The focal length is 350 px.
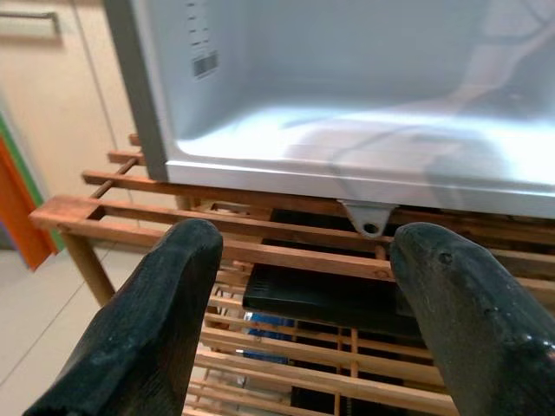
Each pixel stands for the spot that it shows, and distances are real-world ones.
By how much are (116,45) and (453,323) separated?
0.30 meters

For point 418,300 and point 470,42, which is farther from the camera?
point 470,42

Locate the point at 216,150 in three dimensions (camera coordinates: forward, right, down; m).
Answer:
(0.324, -0.056, -0.050)

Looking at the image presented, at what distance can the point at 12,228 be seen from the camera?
1011 mm

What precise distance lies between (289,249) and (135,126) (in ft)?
0.59

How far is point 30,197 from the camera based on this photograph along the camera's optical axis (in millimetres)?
1029

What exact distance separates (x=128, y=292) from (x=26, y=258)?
1265mm

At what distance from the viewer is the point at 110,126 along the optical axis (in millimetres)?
864

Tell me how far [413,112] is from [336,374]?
1.003 feet

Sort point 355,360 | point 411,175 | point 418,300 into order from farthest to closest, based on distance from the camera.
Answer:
point 355,360, point 411,175, point 418,300

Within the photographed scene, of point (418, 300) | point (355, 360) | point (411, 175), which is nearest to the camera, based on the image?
point (418, 300)

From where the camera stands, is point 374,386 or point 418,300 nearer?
point 418,300

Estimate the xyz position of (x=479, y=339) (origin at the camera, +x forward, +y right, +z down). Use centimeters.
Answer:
(6.4, 3.8, 2.5)

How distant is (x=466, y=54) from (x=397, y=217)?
23.9cm

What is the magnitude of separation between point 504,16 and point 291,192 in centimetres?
31.1

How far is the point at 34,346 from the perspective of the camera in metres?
0.89

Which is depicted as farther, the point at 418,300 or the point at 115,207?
the point at 115,207

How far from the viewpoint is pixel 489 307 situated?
0.06m

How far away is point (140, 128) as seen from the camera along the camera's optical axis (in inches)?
12.60

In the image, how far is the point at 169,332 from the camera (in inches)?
2.44

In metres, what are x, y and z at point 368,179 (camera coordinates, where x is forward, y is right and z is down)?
(0.294, 0.078, -0.020)

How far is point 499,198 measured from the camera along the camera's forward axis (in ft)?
0.94

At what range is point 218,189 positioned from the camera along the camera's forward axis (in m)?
0.34
